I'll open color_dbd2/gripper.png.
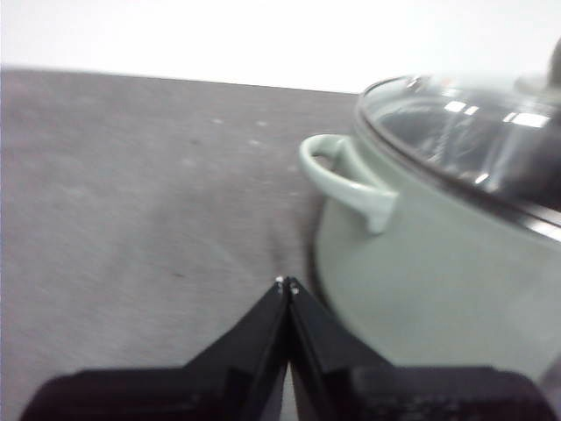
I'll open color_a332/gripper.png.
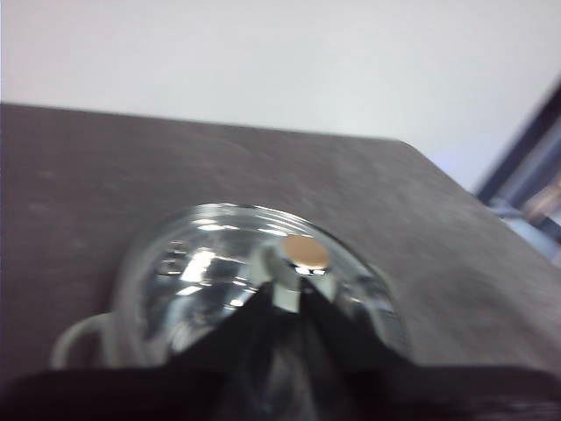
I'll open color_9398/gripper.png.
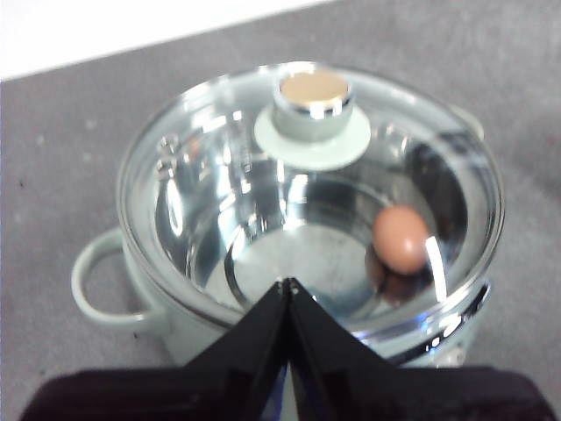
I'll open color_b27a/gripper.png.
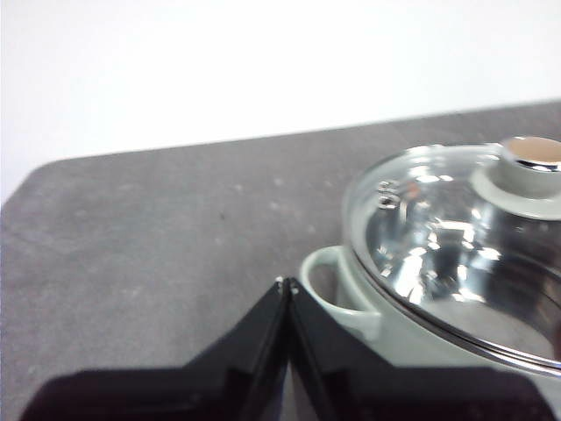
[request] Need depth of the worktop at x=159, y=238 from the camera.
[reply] 533 millimetres.
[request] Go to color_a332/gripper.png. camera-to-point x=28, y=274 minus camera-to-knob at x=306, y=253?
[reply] Around 137 millimetres deeper.
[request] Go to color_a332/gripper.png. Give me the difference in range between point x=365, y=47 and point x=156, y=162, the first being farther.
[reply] About 244 millimetres.
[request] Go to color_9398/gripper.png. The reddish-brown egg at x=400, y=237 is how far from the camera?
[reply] 292 millimetres from the camera.
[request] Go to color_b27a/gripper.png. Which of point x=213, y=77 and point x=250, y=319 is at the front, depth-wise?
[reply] It's point x=250, y=319.
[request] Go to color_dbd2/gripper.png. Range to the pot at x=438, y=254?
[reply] I'd say 184 millimetres.
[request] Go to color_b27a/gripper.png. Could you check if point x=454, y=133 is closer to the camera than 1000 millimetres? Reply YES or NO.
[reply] YES.
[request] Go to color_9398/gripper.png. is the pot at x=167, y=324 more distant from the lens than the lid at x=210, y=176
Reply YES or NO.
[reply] NO.
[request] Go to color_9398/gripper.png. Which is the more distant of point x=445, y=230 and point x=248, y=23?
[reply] I'd go with point x=248, y=23.
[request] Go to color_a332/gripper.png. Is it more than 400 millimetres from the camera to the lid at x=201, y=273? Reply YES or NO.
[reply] NO.
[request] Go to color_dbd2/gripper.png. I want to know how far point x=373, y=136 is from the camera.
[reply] It's roughly 214 millimetres from the lens.
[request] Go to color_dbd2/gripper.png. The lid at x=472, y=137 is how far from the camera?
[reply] About 308 millimetres.
